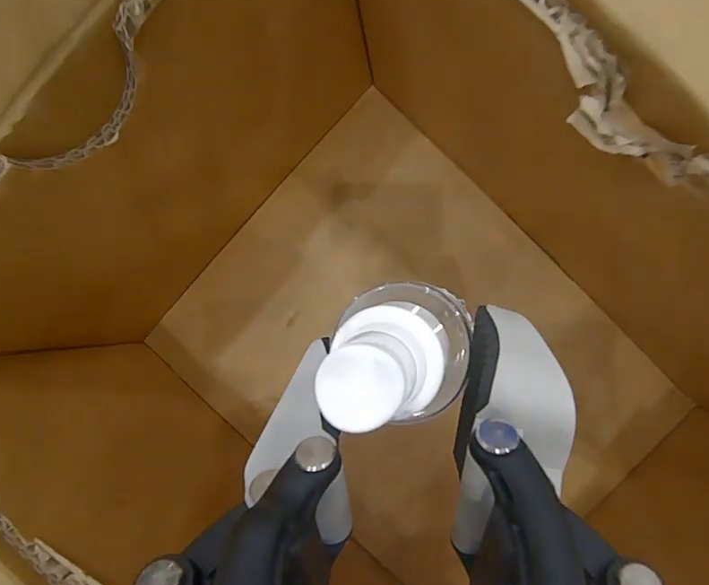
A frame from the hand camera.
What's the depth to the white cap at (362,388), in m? 0.084m
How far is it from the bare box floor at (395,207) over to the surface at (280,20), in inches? 5.2in
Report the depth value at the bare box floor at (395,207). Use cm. 28.3cm
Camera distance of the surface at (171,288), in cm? 27.6cm
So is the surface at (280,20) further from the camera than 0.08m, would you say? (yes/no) Yes
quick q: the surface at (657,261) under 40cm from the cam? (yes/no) Yes
